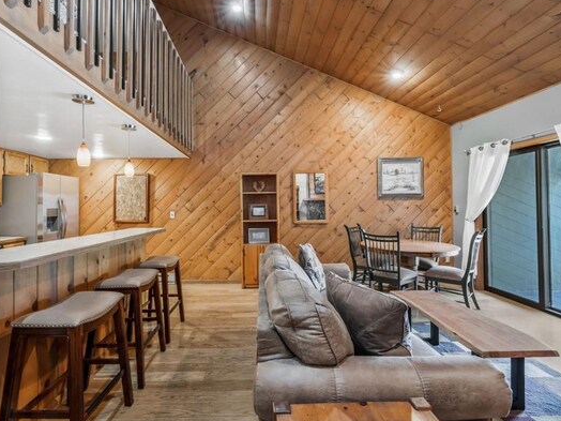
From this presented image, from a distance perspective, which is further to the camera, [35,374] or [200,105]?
[200,105]

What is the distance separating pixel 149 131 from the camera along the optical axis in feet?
11.2

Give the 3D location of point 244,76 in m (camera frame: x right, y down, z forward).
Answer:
(-0.62, -2.27, 5.55)

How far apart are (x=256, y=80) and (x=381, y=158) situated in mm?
2495

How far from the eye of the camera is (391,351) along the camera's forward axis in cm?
152

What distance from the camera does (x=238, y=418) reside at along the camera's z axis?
1984mm

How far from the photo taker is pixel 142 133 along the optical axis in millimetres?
3543

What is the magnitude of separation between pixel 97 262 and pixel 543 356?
3090 millimetres

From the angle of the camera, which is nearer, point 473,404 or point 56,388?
point 473,404

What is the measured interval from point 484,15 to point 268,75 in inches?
127

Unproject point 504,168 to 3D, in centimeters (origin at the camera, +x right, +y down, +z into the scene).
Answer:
(301, -56, 463)

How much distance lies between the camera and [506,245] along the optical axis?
16.0 ft

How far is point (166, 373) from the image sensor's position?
2490mm

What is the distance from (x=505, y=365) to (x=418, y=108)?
13.5 ft

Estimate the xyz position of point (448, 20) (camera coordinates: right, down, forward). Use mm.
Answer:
(1662, -1892, 3403)

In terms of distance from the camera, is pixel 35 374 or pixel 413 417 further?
pixel 35 374

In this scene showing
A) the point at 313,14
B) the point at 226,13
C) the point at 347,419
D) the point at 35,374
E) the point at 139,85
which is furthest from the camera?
the point at 226,13

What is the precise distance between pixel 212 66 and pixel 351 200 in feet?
10.8

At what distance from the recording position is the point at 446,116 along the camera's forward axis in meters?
5.46

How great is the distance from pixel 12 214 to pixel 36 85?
283 centimetres

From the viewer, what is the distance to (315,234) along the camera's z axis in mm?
5600

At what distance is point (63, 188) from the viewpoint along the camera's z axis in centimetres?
462

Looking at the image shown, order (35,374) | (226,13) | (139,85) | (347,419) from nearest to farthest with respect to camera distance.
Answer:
(347,419) < (35,374) < (139,85) < (226,13)
